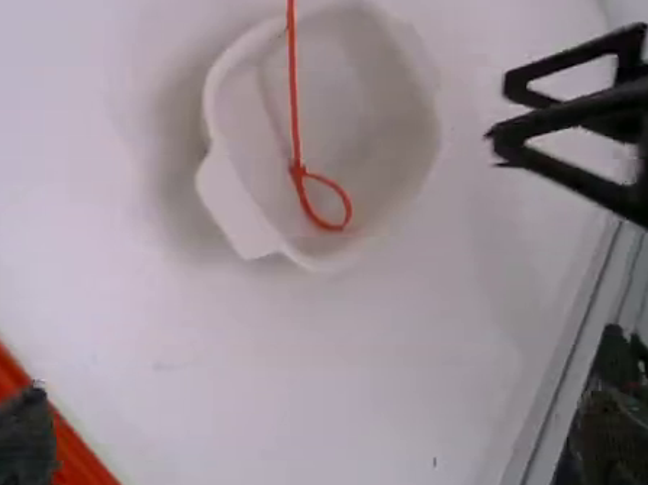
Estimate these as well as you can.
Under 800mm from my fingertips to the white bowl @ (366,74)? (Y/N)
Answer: Y
